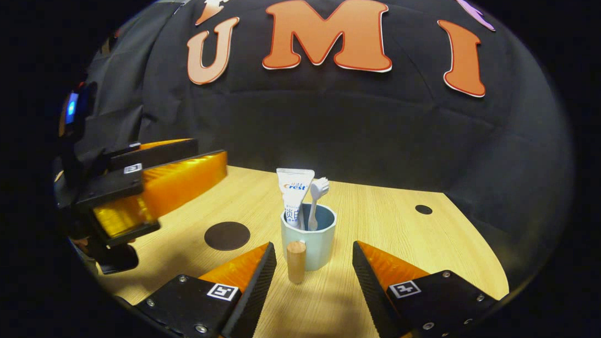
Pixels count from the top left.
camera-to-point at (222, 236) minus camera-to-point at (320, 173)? I'd say -28 cm.
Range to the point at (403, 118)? About 41 cm from the camera.
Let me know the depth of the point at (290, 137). It's roughly 55 cm from the lens.
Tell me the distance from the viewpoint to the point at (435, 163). The camera is 43 cm from the point at (435, 163).
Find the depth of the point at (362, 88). Estimated at 40 cm.
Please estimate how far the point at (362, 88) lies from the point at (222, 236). Estimated: 53 cm.
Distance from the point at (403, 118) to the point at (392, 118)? Approximately 3 cm.
